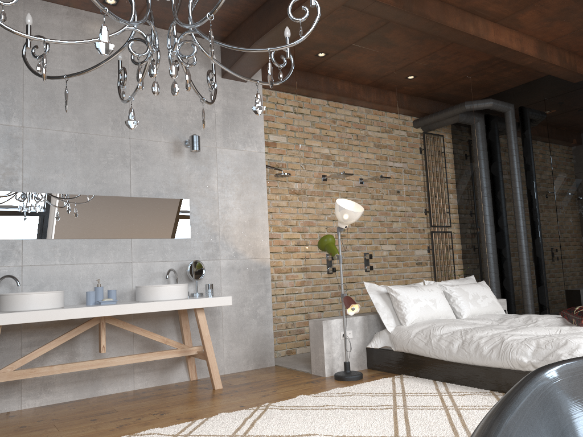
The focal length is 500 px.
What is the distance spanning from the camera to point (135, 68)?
4.71 meters

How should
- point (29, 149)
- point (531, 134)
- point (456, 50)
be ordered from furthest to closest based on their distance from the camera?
point (531, 134) > point (456, 50) > point (29, 149)

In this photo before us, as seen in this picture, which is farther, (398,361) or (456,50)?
(456,50)

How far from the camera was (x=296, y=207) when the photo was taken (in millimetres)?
6100

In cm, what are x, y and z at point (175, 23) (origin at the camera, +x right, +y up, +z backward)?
(-52, 88, -228)

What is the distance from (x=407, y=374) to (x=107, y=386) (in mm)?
2549

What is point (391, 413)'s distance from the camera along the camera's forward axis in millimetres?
3217

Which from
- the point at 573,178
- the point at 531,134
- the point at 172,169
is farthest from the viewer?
the point at 531,134

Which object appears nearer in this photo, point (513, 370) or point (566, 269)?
point (513, 370)

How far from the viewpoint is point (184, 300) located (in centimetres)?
412

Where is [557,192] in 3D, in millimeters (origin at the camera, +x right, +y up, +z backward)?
(3441, 336, -6541)

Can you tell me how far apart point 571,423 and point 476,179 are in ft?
17.0

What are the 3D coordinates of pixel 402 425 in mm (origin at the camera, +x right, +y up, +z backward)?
(652, -1222, -2972)

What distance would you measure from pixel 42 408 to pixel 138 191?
6.31 feet

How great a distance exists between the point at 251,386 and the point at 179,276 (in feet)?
3.97

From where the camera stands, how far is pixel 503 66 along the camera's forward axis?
20.7ft

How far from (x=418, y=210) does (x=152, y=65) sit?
4086 mm

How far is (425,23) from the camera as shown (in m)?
4.61

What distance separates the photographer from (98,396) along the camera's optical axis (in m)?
4.18

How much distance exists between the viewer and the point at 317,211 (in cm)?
492

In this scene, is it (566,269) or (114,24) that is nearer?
(114,24)

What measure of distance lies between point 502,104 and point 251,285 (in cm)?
421

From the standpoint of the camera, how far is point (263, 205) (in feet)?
17.5
